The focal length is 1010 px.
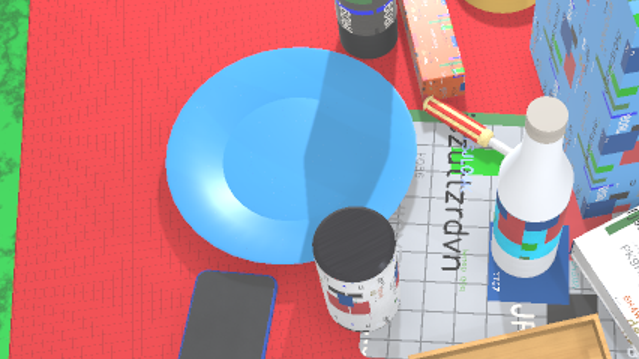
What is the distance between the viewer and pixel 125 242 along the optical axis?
962 millimetres

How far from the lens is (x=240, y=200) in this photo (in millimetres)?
963

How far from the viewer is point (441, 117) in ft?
3.20

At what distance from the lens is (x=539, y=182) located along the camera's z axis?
0.76 metres

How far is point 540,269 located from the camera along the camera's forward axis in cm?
89.1

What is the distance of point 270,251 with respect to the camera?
0.92 metres

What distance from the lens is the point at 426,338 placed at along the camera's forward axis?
0.88 meters

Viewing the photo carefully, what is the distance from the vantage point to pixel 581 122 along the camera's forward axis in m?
0.86
